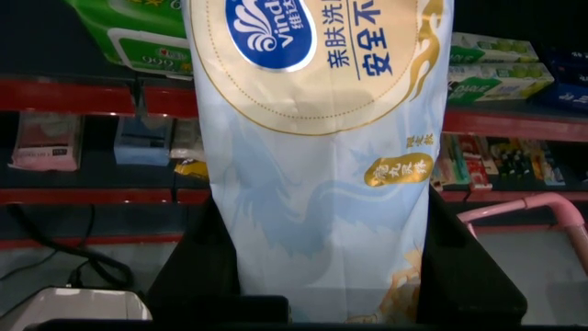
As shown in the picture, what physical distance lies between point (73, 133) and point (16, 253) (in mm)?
655

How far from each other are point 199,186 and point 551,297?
168.0 cm

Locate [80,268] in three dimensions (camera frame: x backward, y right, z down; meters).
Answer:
(-1.045, -0.725, 0.350)

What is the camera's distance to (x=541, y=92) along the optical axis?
1.607ft

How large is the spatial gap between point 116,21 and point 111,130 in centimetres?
55.3

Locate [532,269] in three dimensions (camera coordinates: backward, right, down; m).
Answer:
(-1.422, 1.149, 0.484)

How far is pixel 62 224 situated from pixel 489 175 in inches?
55.24

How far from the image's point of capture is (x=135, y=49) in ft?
1.011

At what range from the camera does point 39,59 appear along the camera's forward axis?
0.345 m

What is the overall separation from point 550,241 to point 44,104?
6.534ft

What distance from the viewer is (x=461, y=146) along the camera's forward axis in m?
0.952

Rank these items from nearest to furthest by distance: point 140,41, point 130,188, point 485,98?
point 140,41 → point 485,98 → point 130,188

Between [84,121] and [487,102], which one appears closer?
[487,102]

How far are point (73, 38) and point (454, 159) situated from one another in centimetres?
96.0

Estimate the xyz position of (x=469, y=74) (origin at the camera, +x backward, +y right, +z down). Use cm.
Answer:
(-41.8, 25.1, -13.0)

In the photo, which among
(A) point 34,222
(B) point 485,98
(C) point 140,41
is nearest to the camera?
(C) point 140,41

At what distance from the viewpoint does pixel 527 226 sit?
4.290 ft

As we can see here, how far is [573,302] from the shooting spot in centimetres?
141.8

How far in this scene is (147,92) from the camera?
1.193ft

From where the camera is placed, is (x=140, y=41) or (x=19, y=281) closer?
(x=140, y=41)

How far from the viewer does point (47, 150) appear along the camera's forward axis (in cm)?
67.2

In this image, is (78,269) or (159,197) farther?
(78,269)

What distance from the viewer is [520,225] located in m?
1.283
